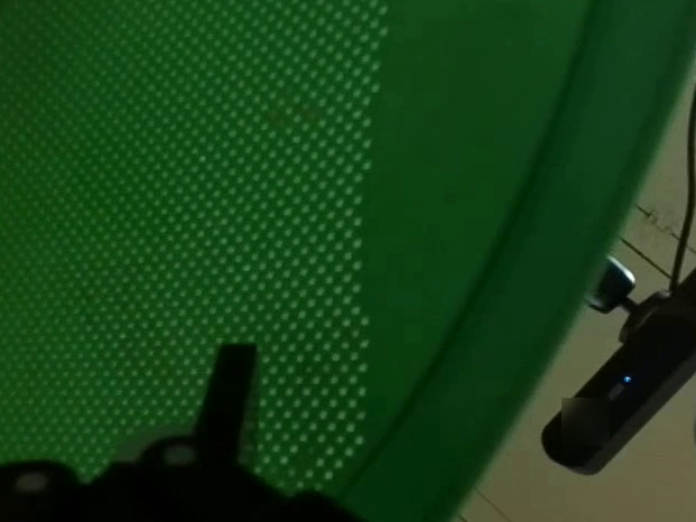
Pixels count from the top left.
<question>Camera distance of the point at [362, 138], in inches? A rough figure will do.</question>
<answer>about 7 inches</answer>
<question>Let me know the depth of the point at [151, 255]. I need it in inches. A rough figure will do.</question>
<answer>about 7 inches</answer>
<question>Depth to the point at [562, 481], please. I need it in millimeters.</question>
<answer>about 1147 millimeters</answer>
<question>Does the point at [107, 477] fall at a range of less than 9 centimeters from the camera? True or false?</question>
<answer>false</answer>
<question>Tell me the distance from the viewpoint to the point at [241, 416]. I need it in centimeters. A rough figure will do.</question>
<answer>about 13 centimeters</answer>
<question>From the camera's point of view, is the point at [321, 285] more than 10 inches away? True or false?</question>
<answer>false</answer>
